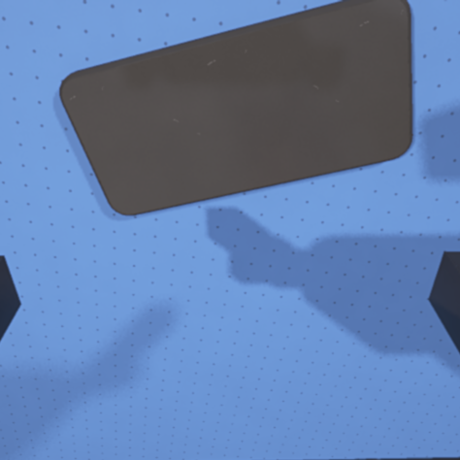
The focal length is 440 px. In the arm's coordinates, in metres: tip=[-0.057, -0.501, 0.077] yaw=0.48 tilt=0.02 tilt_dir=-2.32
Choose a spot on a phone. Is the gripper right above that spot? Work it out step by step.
Phone: at (247, 106)
Spot straight below the gripper: (229, 134)
Offset right in the picture ≈ 0.008 m
Offset up in the picture ≈ 0.013 m
Picture right, in the arm's axes = (cos(yaw), sin(yaw)) = (cos(0.48), sin(0.48)) = (0.887, 0.462)
Picture up, in the arm's axes = (-sin(yaw), cos(yaw)) = (-0.462, 0.887)
Move = offset right × picture right + offset up × picture up = 0.008 × (0.887, 0.462) + 0.013 × (-0.462, 0.887) = (0.001, 0.015) m
New position = tip + move = (-0.057, -0.501) + (0.001, 0.015) = (-0.056, -0.486) m
Length of the move = √(0.001² + 0.015²) = 0.015 m
Lined up (within 0.02 m)? 0.015 < 0.02, so yes
